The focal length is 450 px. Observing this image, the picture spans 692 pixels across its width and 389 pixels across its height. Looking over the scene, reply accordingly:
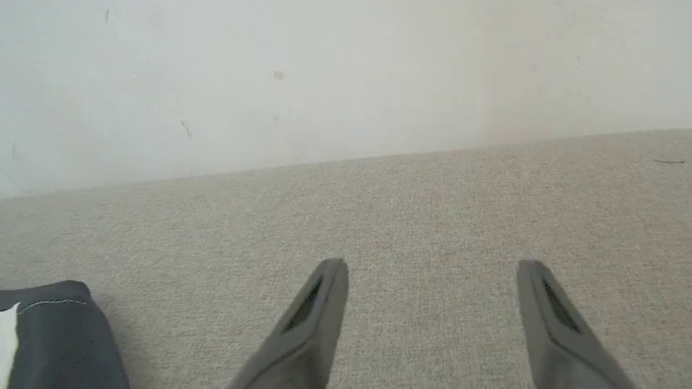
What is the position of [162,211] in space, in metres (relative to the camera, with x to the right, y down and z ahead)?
(-0.132, 0.013, 0.358)

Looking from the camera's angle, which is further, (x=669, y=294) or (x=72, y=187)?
(x=72, y=187)

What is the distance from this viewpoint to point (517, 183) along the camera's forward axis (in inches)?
11.77

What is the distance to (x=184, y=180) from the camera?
1.349ft

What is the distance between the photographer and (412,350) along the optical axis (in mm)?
189

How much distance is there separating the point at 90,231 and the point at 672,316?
0.366 meters

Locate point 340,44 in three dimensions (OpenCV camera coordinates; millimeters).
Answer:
(-4, -150, 467)

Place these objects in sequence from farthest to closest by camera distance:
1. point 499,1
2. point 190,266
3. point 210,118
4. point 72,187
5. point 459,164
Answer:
1. point 72,187
2. point 210,118
3. point 499,1
4. point 459,164
5. point 190,266

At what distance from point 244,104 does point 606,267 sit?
16.43 inches

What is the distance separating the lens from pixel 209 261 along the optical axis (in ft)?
0.919

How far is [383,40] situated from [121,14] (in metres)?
0.257

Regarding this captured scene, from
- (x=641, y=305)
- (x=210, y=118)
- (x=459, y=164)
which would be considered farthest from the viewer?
(x=210, y=118)

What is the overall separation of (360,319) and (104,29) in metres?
0.440

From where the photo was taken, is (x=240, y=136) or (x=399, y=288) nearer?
(x=399, y=288)

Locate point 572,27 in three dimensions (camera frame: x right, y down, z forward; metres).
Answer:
(0.220, -0.165, 0.413)

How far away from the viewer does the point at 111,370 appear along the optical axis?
203 millimetres

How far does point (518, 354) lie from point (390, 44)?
35.7 centimetres

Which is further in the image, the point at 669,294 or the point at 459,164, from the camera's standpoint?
the point at 459,164

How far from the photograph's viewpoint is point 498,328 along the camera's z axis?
0.188m

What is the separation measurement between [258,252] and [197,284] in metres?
0.036

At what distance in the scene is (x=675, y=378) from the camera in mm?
150

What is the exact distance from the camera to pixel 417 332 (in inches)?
7.78

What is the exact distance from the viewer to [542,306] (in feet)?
0.278
